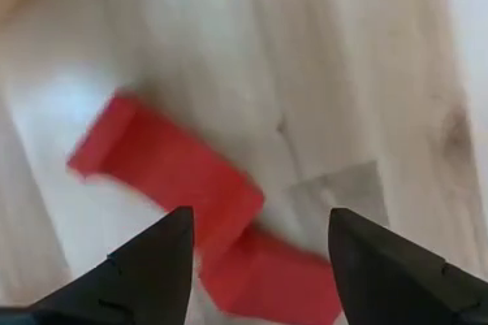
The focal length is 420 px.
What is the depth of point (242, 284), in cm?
15.5
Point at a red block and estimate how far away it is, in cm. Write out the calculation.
Position in the image: (195, 194)
Edge pixels: (94, 125), (244, 231)
Apparent size = sqrt((244 - 94)^2 + (231 - 125)^2) = 184 px
Actual size: about 6.5 cm
Depth = focal length * actual size / apparent size = 420 * 6.5 / 184 = 14.8 cm
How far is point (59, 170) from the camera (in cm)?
15.8
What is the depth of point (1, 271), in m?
0.16
